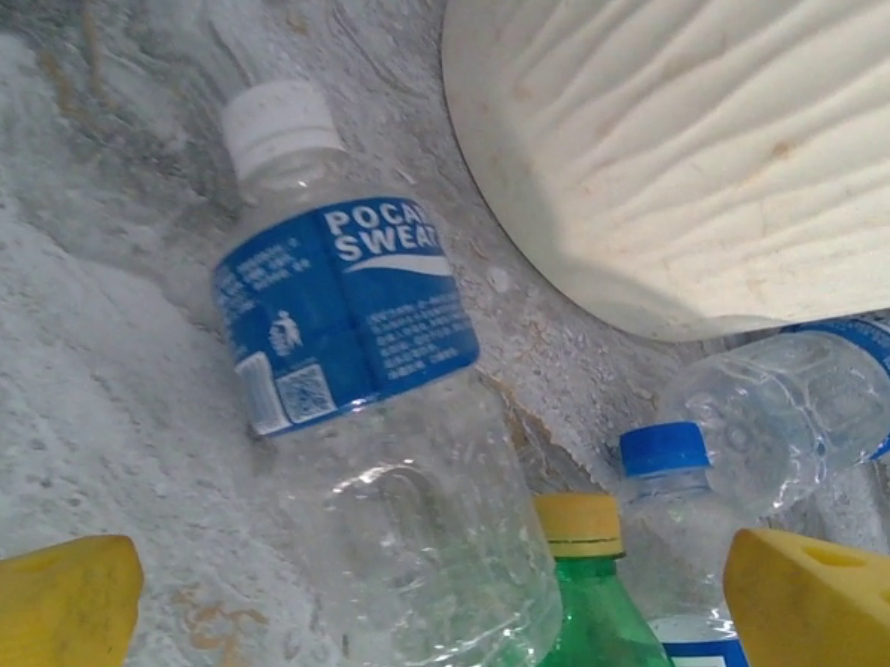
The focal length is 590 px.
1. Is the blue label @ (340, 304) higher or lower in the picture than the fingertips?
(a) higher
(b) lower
(a) higher
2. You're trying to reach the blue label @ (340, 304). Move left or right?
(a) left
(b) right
(a) left
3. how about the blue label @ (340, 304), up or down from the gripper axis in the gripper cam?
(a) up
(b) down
(a) up
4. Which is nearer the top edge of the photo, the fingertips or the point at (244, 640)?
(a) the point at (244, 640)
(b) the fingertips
(b) the fingertips
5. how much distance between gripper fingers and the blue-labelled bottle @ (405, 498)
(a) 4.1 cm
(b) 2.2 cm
(a) 4.1 cm
